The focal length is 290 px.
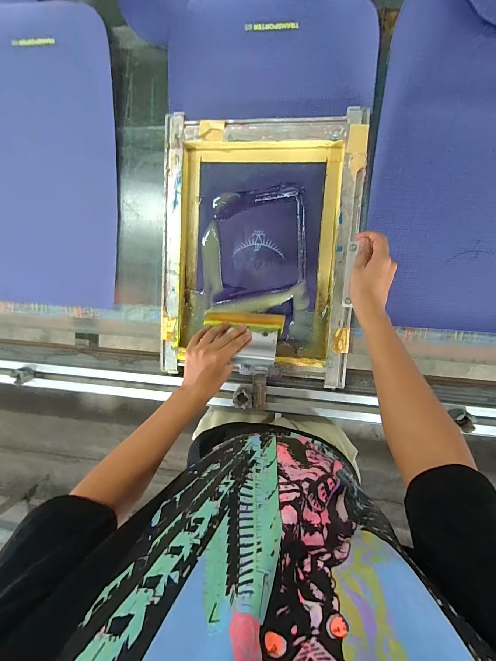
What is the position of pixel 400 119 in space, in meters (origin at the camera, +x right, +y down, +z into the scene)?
(0.286, -0.394, 0.535)

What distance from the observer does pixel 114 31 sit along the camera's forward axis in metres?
0.551

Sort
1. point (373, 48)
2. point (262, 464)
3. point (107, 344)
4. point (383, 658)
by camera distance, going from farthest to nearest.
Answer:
1. point (107, 344)
2. point (373, 48)
3. point (262, 464)
4. point (383, 658)

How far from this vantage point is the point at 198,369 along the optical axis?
1.572 feet

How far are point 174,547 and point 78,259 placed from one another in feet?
3.152

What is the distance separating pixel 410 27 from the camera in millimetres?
486

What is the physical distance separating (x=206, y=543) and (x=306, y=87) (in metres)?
0.741

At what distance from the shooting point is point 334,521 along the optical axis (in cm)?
31.0

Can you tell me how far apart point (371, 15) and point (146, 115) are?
1.454 ft

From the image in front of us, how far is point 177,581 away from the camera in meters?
0.215

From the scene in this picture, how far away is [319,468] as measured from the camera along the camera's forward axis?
35.9 centimetres

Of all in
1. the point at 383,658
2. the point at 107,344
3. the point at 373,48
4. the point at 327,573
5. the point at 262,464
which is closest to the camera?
the point at 383,658

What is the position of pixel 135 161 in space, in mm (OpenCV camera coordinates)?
(-234, -352, 594)

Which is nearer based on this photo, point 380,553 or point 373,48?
point 380,553

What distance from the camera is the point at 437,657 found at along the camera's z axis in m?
0.172

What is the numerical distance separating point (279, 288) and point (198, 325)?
0.610 ft

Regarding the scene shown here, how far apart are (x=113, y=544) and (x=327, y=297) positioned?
1.598ft

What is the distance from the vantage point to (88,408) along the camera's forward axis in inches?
63.92

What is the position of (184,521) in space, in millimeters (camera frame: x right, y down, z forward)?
(-61, 184, 275)

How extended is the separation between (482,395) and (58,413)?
6.242 feet

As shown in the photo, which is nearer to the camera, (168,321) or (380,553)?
(380,553)

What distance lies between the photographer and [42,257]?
864 millimetres

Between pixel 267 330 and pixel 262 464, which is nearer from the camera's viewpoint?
pixel 262 464
